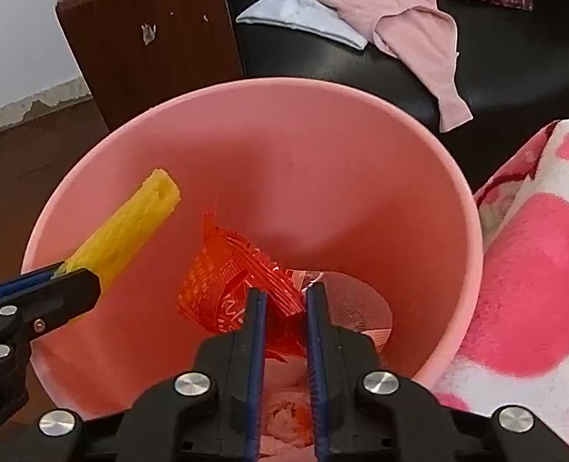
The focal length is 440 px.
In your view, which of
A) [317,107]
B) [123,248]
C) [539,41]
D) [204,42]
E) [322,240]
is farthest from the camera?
[539,41]

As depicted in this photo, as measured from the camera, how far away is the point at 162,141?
0.274 metres

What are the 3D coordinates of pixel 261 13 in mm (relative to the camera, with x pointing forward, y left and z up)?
(627, 35, 336)

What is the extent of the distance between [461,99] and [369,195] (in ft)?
1.082

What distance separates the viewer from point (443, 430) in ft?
0.226

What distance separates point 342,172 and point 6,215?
1.069m

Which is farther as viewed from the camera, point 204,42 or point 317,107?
point 204,42

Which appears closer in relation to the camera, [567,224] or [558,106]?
[567,224]

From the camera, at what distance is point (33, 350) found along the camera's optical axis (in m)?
0.170

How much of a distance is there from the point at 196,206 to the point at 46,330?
0.178 metres

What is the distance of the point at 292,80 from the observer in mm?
260

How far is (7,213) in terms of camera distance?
102.2 cm

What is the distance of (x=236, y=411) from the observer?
0.082 meters

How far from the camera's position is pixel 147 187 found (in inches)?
7.22

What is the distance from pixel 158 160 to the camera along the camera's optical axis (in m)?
0.280

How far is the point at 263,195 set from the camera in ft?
1.077

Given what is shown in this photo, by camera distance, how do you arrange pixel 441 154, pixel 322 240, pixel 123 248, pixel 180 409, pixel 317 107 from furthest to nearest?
pixel 322 240 → pixel 317 107 → pixel 441 154 → pixel 123 248 → pixel 180 409

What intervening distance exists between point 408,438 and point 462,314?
0.328ft

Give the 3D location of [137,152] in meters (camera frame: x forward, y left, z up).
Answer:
(0.268, 0.094, 0.049)

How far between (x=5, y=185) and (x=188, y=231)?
1.080 metres

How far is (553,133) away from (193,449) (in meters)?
0.273

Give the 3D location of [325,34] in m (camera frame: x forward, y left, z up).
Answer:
(0.571, -0.058, 0.273)
